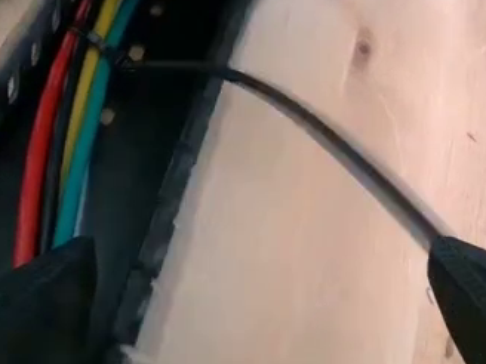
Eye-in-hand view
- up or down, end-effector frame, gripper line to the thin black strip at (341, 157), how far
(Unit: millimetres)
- 1 millimeter up
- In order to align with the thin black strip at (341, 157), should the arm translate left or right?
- right
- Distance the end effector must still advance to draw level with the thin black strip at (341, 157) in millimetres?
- about 72 millimeters
